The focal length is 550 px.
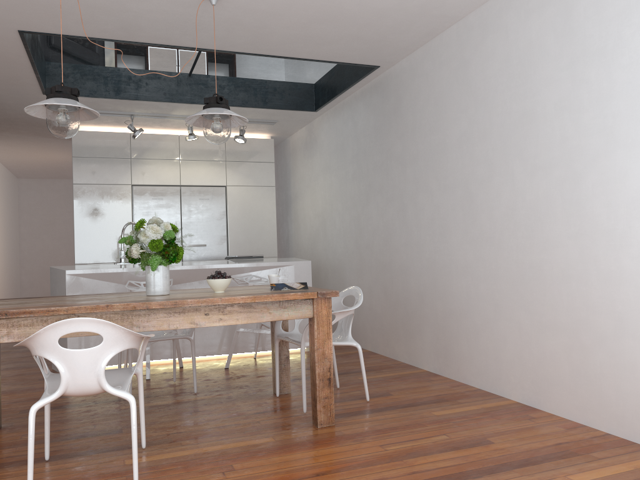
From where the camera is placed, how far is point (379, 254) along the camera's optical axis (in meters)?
5.02

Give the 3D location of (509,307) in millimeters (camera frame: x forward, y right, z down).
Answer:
(3409, 1163, 413)

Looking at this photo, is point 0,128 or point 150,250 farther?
point 0,128

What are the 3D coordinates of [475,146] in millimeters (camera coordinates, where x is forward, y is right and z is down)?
(3676, 1034, -620)

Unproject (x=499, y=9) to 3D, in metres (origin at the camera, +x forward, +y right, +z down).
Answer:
(3.43, 1.11, -1.43)

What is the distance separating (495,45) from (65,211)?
30.2ft

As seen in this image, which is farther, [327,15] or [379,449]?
[327,15]

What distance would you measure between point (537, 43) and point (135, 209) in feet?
16.0

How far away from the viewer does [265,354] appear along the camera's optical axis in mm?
5214

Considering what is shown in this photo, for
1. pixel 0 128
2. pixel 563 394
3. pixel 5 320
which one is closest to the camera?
pixel 5 320

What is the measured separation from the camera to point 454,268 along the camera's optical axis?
3935 mm

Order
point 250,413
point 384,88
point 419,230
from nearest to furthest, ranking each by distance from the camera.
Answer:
point 250,413 < point 419,230 < point 384,88

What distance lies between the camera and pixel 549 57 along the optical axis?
3.05 m

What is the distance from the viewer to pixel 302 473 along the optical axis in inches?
93.4

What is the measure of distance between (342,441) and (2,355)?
445 cm

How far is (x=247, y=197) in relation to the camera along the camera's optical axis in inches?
277

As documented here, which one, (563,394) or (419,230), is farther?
(419,230)

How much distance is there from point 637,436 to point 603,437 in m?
0.15

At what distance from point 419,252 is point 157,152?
3.75m

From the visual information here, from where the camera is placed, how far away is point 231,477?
2358 mm

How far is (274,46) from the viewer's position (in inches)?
164

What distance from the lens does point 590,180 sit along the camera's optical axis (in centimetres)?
281

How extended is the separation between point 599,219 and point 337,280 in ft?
11.4
